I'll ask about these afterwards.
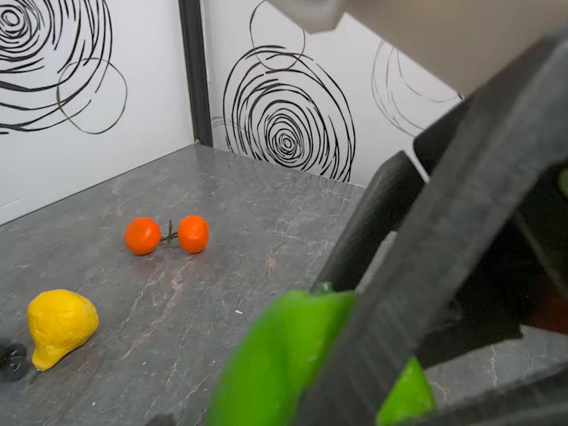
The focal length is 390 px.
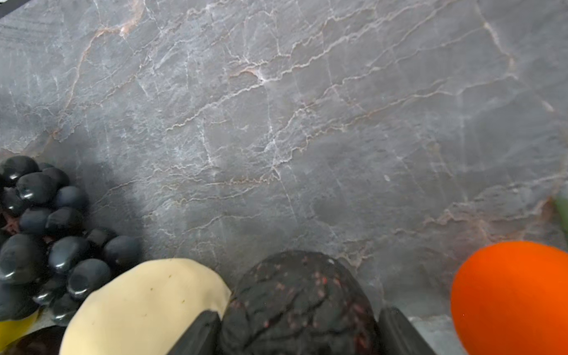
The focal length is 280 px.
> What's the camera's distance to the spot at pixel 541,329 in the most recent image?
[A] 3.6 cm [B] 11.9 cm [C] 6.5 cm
C
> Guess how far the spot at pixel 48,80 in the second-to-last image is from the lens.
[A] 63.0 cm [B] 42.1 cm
A
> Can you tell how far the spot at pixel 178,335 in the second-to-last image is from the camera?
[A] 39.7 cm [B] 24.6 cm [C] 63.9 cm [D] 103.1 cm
A
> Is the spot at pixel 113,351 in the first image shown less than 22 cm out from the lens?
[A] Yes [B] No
B
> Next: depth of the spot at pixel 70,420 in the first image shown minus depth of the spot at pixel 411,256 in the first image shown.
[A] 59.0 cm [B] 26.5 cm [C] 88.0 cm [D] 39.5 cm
B
